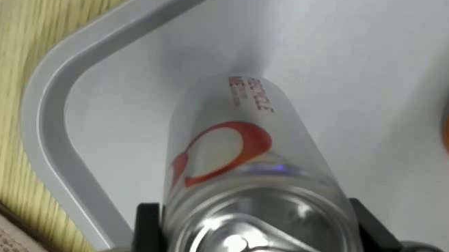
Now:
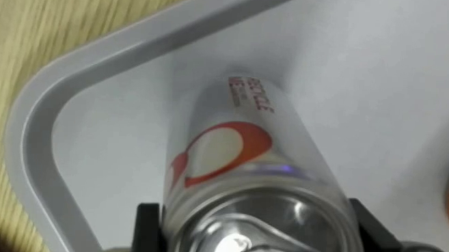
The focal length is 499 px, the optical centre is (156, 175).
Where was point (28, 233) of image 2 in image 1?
[51, 211]
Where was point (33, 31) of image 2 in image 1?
[35, 17]
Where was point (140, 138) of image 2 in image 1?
[148, 108]
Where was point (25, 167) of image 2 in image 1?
[43, 148]
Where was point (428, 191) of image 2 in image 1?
[425, 126]
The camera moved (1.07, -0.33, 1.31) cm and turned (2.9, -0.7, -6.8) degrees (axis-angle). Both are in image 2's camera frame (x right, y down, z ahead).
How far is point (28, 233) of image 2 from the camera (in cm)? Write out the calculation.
Match in image 1: (51, 211)
Lens distortion: small
With the camera's turn undone = (51, 211) rotated by (-2.9, 0.7, 6.8) degrees = (52, 224)
Parallax in x = 52 - 28 = 24 px
Pixels from centre = 52 - 156 = -104 px
Depth = (focal length * move right - pixels from centre * move ahead) / parallax = (499 * 1.07 - (-104) * 1.31) / 24 = (533.93 - (-136.24)) / 24 = 670.17 / 24 = 27.9 cm
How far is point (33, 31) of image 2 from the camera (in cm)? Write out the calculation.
Match in image 1: (35, 17)
Lens distortion: small
With the camera's turn undone = (35, 17) rotated by (-2.9, 0.7, 6.8) degrees = (61, 32)
Parallax in x = 61 - 33 = 28 px
Pixels from centre = 61 - 156 = -95 px
Depth = (focal length * move right - pixels from centre * move ahead) / parallax = (499 * 1.07 - (-95) * 1.31) / 28 = (533.93 - (-124.45)) / 28 = 658.38 / 28 = 23.5 cm
